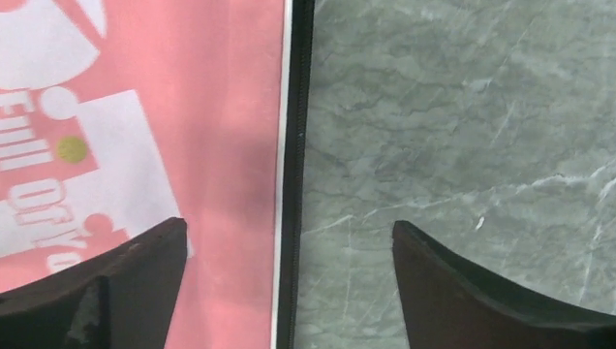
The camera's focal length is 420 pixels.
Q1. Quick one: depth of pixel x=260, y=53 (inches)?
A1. Around 6.9 inches.

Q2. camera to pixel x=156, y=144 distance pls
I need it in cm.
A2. Around 17.6 centimetres.

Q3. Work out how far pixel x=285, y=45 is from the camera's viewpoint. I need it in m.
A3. Around 0.175 metres.

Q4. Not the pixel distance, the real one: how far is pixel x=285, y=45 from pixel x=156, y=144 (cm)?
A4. Around 6.8 centimetres.

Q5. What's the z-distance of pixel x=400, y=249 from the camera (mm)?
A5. Around 135 millimetres.

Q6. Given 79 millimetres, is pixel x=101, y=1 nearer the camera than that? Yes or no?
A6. No.

